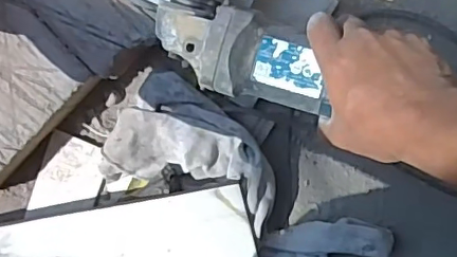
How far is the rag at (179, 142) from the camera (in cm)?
60.5
